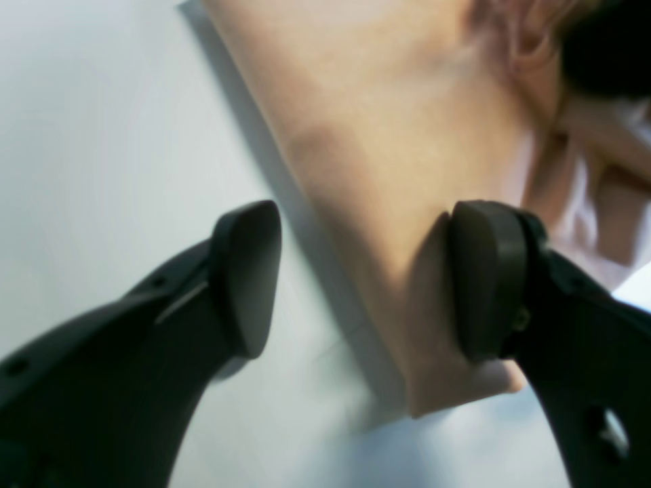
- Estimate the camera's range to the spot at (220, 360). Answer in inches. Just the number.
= 3.6
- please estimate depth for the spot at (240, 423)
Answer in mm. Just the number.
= 110
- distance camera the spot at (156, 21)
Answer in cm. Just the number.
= 14.1
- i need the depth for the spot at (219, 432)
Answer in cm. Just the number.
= 10.9
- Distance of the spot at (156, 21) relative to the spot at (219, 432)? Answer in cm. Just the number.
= 14.1
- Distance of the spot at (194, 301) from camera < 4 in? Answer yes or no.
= Yes.
